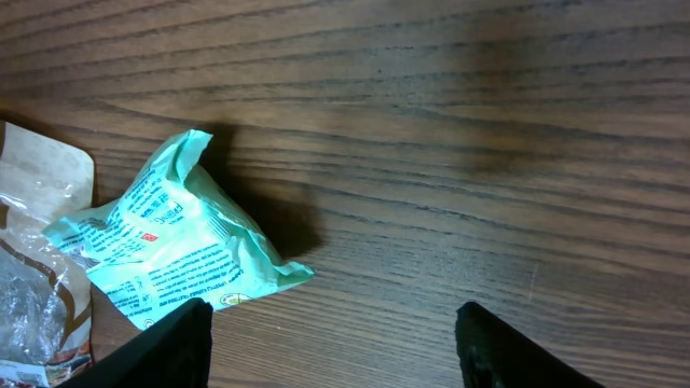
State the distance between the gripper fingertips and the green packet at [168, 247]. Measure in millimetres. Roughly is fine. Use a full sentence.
Distance from the claw tips to the green packet at [168, 247] is estimated at 84 mm.

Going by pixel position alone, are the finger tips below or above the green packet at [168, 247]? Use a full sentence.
In the image, the finger tips are below the green packet at [168, 247].

